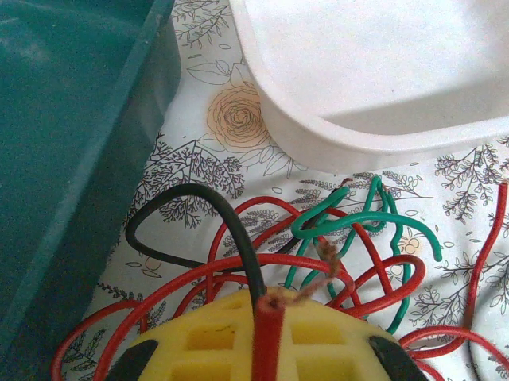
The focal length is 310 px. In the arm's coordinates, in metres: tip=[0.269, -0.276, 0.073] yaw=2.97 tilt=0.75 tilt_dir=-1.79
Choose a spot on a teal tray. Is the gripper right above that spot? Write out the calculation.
Teal tray: pixel (64, 119)
Spot straight below the gripper: (257, 297)
Gap right in the picture ≈ -0.105 m
Gap up in the picture ≈ 0.092 m
Picture right, in the arm's axes = (cos(yaw), sin(yaw)) = (cos(2.97), sin(2.97)) = (-0.985, 0.171)
Picture up, in the arm's axes = (-sin(yaw), cos(yaw)) = (-0.171, -0.985)
Move = gap right × picture right + gap up × picture up = -0.105 × (-0.985, 0.171) + 0.092 × (-0.171, -0.985) = (0.088, -0.109) m
Target = tip + move = (0.269, -0.276) + (0.088, -0.109) = (0.357, -0.385) m
Distance to move = √(0.088² + (-0.109)²) = 0.140 m
Lined up (within 0.02 m)? 0.140 ≥ 0.02, so no
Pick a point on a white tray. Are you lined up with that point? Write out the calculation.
White tray: pixel (358, 80)
Spot straight below the gripper: (257, 297)
Gap right in the picture ≈ 0.059 m
Gap up in the picture ≈ 0.118 m
Picture right, in the arm's axes = (cos(yaw), sin(yaw)) = (cos(2.97), sin(2.97)) = (-0.985, 0.171)
Picture up, in the arm's axes = (-sin(yaw), cos(yaw)) = (-0.171, -0.985)
Move = gap right × picture right + gap up × picture up = 0.059 × (-0.985, 0.171) + 0.118 × (-0.171, -0.985) = (-0.078, -0.106) m
Target = tip + move = (0.269, -0.276) + (-0.078, -0.106) = (0.191, -0.382) m
Distance to move = √((-0.078)² + (-0.106)²) = 0.132 m
Lined up (within 0.02 m)? 0.132 ≥ 0.02, so no
